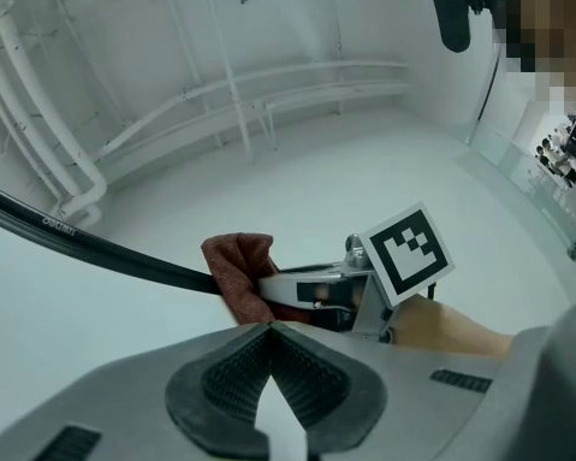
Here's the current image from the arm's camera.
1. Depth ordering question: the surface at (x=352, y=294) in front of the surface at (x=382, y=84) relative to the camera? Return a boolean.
true
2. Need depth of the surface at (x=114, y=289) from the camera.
around 856 mm
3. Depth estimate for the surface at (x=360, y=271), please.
around 154 mm
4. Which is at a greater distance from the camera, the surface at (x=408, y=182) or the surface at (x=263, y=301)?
the surface at (x=408, y=182)
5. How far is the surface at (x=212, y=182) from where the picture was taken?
around 1383 mm
